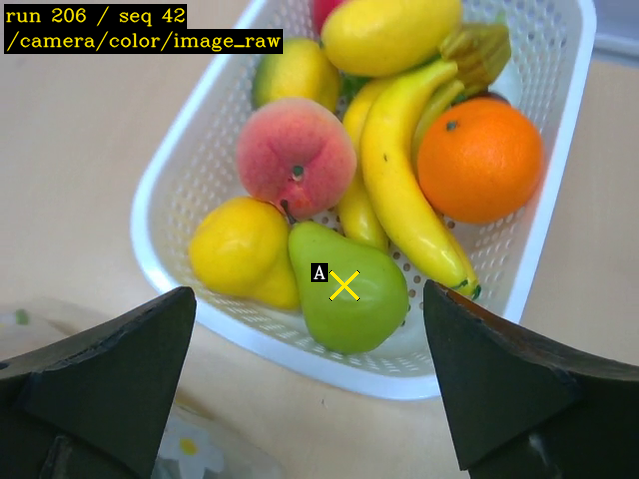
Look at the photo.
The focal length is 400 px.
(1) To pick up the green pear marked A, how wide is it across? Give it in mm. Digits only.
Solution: 64
